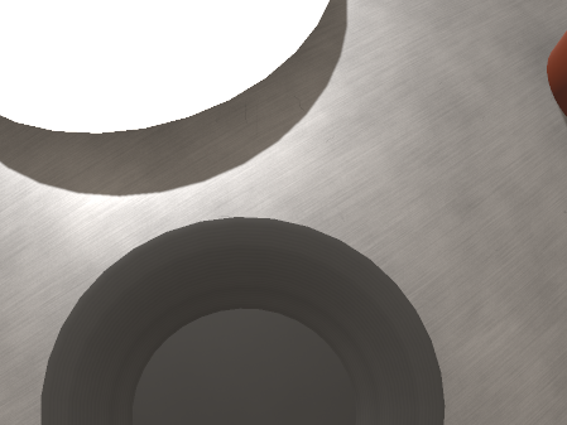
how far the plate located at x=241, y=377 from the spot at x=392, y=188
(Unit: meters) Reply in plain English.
That's roughly 0.113 m.
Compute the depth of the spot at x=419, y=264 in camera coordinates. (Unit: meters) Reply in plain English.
Depth: 0.242 m.
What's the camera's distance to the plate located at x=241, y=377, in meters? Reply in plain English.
The depth is 0.216 m.
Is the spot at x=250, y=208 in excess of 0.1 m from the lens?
Yep
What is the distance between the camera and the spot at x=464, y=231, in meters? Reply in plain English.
It's roughly 0.249 m from the lens.
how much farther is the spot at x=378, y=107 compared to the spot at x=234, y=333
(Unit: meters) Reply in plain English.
Close to 0.037 m.
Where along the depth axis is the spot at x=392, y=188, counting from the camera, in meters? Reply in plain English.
0.248 m, roughly.
